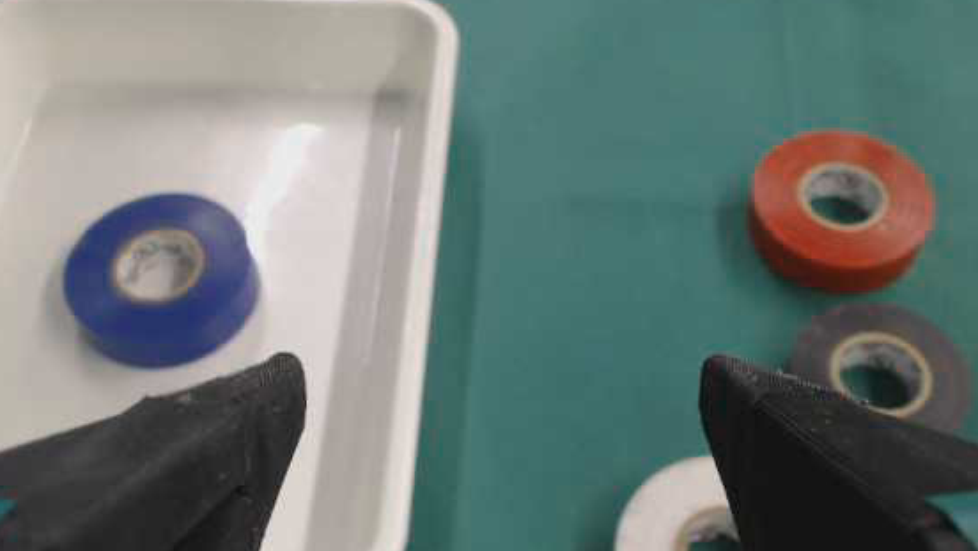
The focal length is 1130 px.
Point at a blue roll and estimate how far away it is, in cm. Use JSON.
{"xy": [158, 277], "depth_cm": 47.0}
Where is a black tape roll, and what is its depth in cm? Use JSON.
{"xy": [860, 342], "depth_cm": 43.5}
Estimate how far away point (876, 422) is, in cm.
12.6
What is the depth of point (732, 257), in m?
0.48
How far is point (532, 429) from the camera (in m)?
0.44
